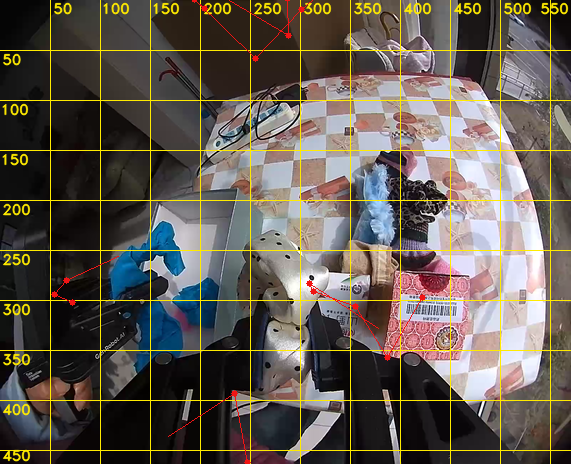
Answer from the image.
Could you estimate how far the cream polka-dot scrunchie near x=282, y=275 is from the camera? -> 10.6 cm.
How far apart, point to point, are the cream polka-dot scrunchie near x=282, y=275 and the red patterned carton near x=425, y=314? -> 13.4 cm.
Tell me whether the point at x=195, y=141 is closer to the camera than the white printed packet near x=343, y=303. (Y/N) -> N.
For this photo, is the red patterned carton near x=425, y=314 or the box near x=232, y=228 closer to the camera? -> The red patterned carton.
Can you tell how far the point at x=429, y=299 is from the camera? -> 15.4 cm.
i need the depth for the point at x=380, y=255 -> 27.3 cm.
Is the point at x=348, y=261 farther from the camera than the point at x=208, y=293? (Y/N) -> N.
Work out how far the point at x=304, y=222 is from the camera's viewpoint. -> 37.9 cm.
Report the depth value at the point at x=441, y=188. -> 30.9 cm.
